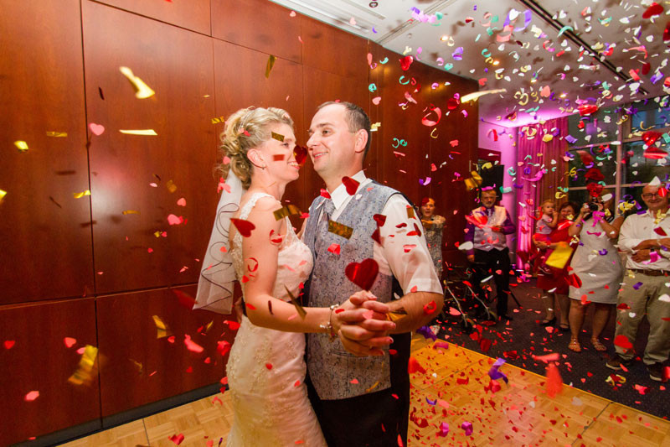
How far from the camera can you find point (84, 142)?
2.31m

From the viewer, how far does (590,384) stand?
2867 millimetres

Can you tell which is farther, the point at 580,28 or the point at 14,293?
the point at 580,28

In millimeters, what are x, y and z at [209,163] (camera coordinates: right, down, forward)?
(-1082, -514, 2779)

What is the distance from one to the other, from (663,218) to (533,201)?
16.7ft

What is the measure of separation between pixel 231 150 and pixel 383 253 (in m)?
0.85

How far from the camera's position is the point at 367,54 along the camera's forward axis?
3.78 metres

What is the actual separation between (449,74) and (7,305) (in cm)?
536

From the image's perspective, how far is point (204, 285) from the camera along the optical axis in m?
1.96

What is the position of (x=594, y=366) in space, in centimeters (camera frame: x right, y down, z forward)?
(260, 143, 323)

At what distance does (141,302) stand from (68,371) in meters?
0.62

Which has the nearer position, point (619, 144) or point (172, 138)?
point (172, 138)

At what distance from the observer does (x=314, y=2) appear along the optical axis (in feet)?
10.2

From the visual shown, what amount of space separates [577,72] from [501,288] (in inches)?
132

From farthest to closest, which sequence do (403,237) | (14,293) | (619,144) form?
(619,144) > (14,293) > (403,237)

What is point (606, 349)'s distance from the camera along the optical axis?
3.61 m

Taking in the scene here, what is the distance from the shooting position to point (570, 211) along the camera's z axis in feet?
13.5

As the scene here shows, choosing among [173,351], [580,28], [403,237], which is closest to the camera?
[403,237]

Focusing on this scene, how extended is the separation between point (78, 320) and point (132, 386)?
649 mm

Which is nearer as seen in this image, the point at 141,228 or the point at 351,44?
the point at 141,228

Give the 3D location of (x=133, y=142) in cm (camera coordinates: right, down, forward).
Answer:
(-156, -62, 249)

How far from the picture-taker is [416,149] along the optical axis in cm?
442

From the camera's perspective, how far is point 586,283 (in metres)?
3.64
